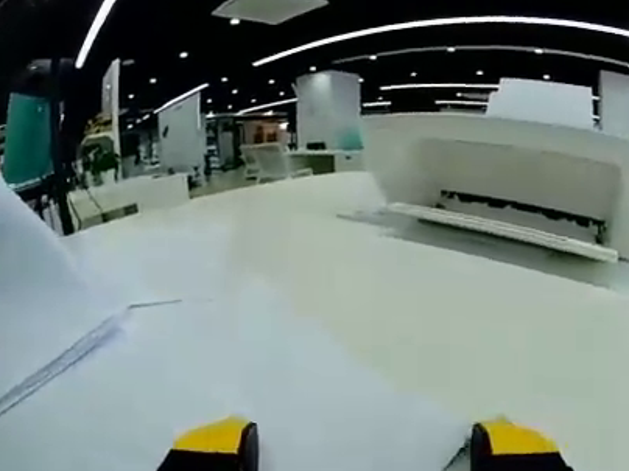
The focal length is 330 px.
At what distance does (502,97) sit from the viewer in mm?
561

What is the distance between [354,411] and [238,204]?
1.840 feet

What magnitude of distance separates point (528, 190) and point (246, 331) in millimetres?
378

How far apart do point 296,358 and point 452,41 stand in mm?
5584

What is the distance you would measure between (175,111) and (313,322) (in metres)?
2.91

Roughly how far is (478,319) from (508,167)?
0.26 metres

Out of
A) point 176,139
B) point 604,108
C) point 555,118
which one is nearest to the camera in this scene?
point 555,118

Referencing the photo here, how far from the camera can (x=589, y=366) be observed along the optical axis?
12.4 centimetres

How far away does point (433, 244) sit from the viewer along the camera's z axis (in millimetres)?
343

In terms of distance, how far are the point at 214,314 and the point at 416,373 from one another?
144 millimetres

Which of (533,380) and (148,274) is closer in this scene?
(533,380)

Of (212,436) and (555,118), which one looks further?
(555,118)

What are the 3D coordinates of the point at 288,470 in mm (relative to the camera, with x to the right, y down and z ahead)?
(-13, 85, 98)

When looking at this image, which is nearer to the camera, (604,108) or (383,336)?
(383,336)

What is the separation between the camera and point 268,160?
11.826 feet

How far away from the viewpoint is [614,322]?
0.515 ft

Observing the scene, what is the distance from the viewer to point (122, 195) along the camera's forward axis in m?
1.81

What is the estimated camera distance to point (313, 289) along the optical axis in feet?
0.82

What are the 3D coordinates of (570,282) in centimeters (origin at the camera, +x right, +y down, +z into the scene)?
(22.9, 3.6, 22.7)

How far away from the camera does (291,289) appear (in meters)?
0.25

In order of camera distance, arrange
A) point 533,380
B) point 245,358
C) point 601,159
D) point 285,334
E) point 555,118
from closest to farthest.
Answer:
point 533,380 < point 245,358 < point 285,334 < point 601,159 < point 555,118

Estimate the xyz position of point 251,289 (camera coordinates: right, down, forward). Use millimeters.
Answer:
(-51, 43, 259)

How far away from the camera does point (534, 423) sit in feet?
0.33
